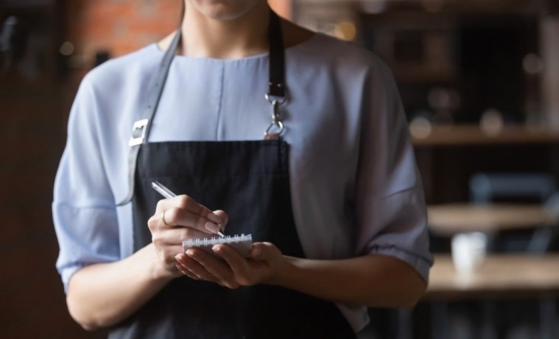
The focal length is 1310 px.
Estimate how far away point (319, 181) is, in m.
1.736
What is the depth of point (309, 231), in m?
1.742
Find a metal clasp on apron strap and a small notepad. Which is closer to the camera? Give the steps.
Metal clasp on apron strap: at (275, 118), depth: about 174.9 cm
Small notepad: at (228, 240), depth: about 154.3 cm
Compare the depths: 154.3 < 174.9
Closer to the camera: small notepad
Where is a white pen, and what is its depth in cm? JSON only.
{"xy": [170, 195], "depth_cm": 169.4}
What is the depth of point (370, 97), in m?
1.775
